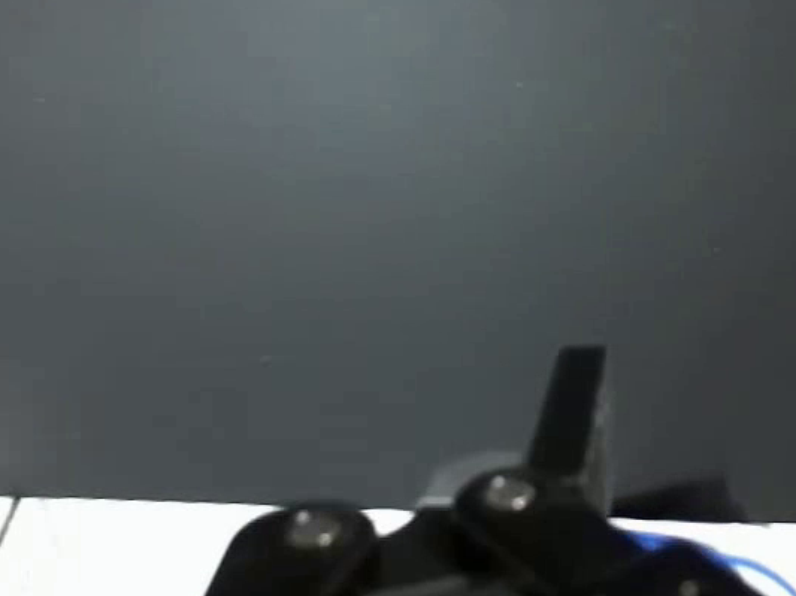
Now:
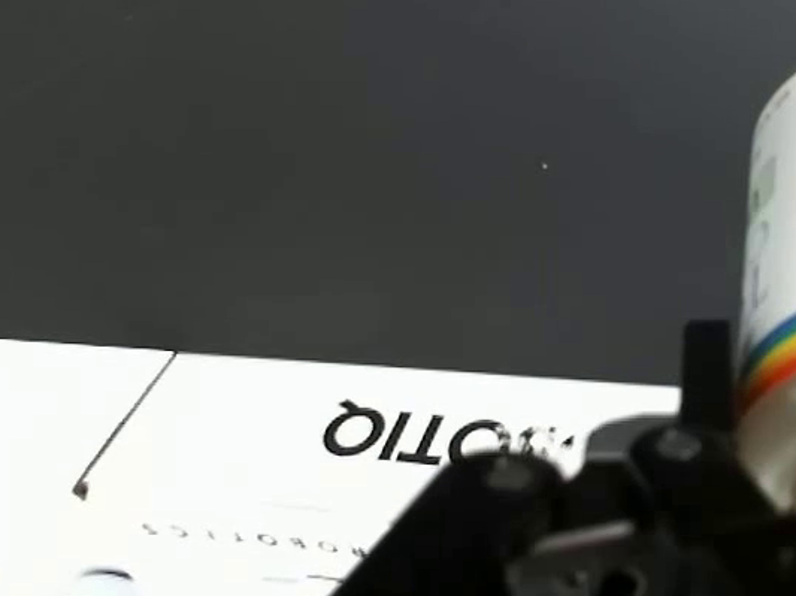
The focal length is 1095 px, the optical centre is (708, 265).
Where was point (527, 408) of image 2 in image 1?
out of view
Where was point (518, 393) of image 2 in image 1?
out of view
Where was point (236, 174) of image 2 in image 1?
out of view
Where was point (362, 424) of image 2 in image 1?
out of view
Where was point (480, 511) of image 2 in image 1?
on the gripper
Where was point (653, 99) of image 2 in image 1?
out of view
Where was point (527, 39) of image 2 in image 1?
out of view
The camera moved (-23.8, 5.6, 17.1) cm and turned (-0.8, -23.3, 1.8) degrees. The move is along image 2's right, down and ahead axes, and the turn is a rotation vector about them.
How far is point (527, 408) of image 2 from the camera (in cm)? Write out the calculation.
In image 1: out of view, so can't triangulate
Depth ≈ 50.9 cm
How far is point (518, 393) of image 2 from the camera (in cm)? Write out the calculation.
In image 1: out of view, so can't triangulate
Depth ≈ 51.4 cm
